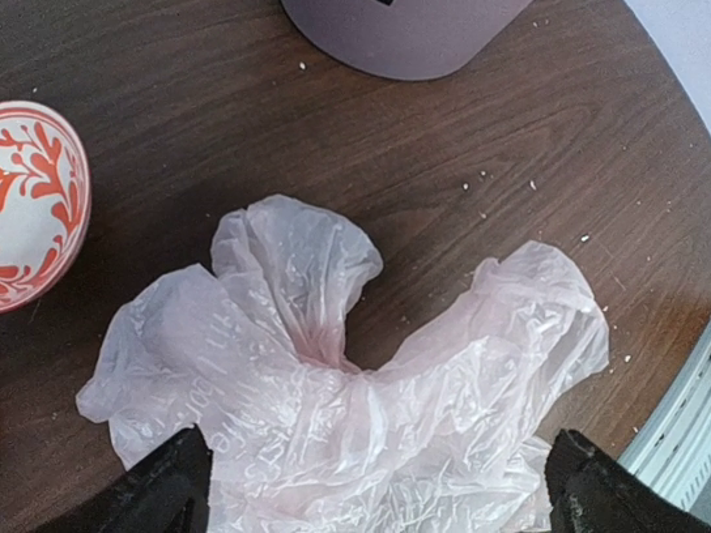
Question: I'm aiming for the bag at (420, 444): left or right from here?
Answer: Right.

Question: Compute the distance along the gripper's forward axis from the finger tips to the bag at (420, 444).
Answer: About 4.8 centimeters.

Question: Tell me how far into the scene the red-and-white patterned bowl at (16, 161) sits, measured from the camera.
Answer: About 20.2 centimeters.

Question: need to line up on the red-and-white patterned bowl at (16, 161), how much each way
Answer: 21.7 centimeters to the left and 4.3 centimeters up.

